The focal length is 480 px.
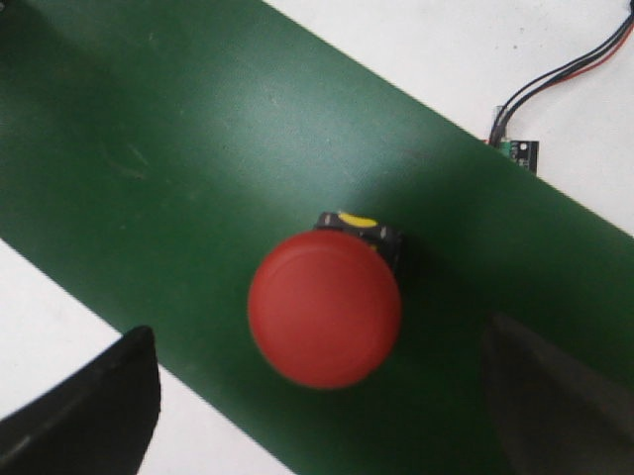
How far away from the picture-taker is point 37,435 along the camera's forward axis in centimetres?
7.1

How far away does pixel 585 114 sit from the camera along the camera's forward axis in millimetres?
223

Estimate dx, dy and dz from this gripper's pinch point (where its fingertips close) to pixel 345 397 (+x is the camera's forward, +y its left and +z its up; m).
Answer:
(0.073, -0.009, -0.035)

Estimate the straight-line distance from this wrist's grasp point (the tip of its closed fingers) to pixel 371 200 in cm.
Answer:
8.0

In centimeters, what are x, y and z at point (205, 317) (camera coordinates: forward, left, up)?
(19.9, 4.7, -3.7)

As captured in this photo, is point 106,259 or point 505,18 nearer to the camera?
point 106,259

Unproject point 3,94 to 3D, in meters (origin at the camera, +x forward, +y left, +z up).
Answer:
(0.210, 0.136, 0.057)

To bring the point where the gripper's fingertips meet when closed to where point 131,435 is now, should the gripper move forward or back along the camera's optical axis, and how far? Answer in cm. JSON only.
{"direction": "back", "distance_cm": 1.8}

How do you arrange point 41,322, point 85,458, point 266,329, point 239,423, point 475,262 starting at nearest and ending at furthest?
point 85,458
point 266,329
point 475,262
point 239,423
point 41,322

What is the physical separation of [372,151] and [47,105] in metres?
0.139

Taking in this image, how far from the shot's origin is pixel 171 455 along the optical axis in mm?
286

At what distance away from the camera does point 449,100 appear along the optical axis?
9.19 inches

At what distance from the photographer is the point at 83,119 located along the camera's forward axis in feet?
0.666

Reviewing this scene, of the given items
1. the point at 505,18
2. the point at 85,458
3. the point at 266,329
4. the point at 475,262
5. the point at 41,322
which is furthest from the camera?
the point at 41,322

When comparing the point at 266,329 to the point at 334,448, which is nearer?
the point at 266,329

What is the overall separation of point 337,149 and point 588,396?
0.412ft

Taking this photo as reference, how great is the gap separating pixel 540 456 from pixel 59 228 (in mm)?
196

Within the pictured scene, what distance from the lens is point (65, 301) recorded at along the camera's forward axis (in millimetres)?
290

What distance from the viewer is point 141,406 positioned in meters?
0.104

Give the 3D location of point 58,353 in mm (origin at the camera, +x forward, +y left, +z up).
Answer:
(292, 156, -76)

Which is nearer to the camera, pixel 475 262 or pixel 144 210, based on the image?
pixel 475 262

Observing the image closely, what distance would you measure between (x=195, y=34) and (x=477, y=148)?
0.385 ft

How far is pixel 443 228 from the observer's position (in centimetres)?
17.8

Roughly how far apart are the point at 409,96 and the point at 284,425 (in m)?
0.137

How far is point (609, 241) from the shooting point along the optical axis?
167 millimetres

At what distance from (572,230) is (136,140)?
16.9 centimetres

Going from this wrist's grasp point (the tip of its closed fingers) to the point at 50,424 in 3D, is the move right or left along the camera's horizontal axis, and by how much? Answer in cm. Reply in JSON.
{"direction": "left", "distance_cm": 4.2}
